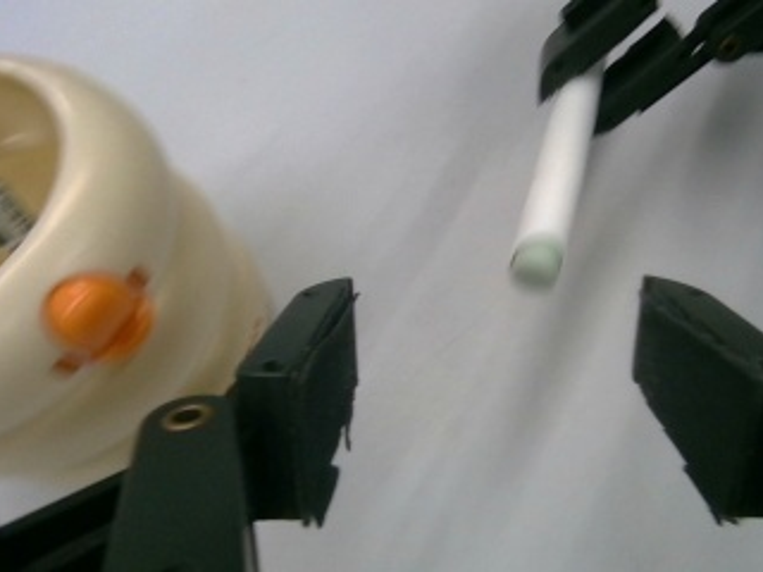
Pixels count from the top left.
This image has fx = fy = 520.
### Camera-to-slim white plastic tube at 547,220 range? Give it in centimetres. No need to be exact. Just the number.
13

